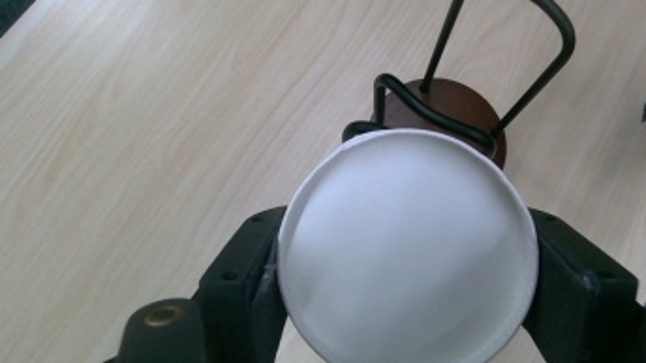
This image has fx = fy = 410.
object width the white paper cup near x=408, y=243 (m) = 0.05
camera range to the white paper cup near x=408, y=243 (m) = 0.09
